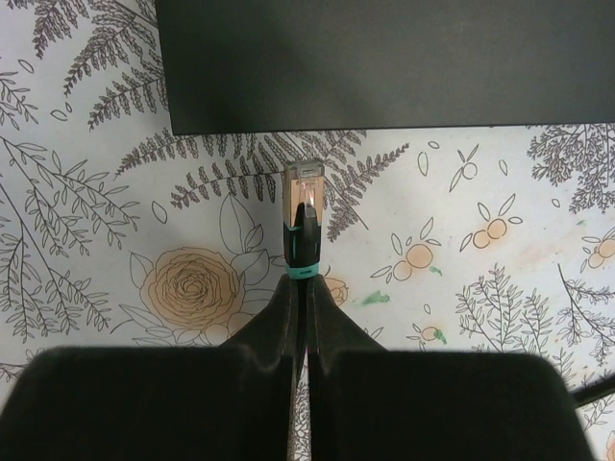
Give me the range from the camera to the spot at (445, 263).
A. 30.2cm B. 17.0cm
Answer: B
Tell me the distance from the viewpoint to the spot at (67, 76).
A. 7.0cm B. 12.5cm
Answer: B
Distance from camera to the spot at (549, 24): does it exceed 4.8cm?
A. Yes B. No
Answer: A
What is the Euclidean distance between the spot at (100, 226) and the spot at (364, 435)?
A. 1.5cm B. 14.3cm C. 3.2cm D. 6.7cm
Answer: B
How far do you reckon the spot at (67, 76) is from the spot at (445, 263)?
A. 24.3cm B. 7.3cm C. 16.3cm D. 10.9cm
Answer: C
Is the spot at (100, 226) or the spot at (323, 31) the nearer one?
A. the spot at (323, 31) B. the spot at (100, 226)
Answer: A
Which one is closer to the lens, the spot at (364, 435) or the spot at (47, 78), in this image?
A. the spot at (47, 78) B. the spot at (364, 435)
Answer: B
Taking depth into account, what's the distance between the spot at (47, 78) and the spot at (549, 24)?
A. 29.4cm B. 16.1cm
Answer: B
